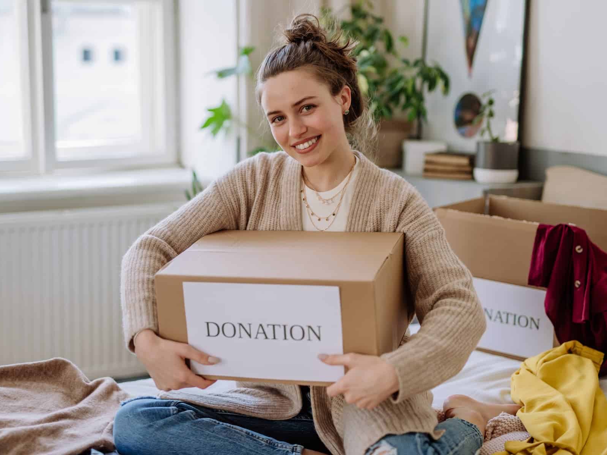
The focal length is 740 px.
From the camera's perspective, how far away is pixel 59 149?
2942 mm

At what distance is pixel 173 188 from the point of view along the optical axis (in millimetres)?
2874

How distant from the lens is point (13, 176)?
9.23 ft

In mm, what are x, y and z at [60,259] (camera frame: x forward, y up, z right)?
(2600, -115, -863)

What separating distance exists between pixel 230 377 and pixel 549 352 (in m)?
0.85

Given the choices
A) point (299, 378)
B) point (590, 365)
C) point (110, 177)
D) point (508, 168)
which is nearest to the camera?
point (299, 378)

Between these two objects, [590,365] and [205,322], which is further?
[590,365]

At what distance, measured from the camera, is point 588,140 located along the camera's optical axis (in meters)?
2.31

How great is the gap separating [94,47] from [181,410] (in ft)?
6.58

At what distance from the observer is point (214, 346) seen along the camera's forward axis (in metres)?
1.15

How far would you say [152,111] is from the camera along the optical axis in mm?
3159

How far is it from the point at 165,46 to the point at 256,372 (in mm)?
2208

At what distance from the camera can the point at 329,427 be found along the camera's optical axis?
1332mm

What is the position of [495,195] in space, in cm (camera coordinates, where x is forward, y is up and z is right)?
(236, 10, 61)

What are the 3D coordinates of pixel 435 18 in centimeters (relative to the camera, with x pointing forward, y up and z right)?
(280, 80, 50)

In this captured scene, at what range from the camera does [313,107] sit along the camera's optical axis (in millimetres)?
1369

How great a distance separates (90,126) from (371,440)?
221 cm

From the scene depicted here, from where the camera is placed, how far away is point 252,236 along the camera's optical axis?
4.39ft

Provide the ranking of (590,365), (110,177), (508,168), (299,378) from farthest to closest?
(110,177) → (508,168) → (590,365) → (299,378)

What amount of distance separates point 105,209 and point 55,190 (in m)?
0.19

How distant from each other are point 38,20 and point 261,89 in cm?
165

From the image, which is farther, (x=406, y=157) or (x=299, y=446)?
(x=406, y=157)
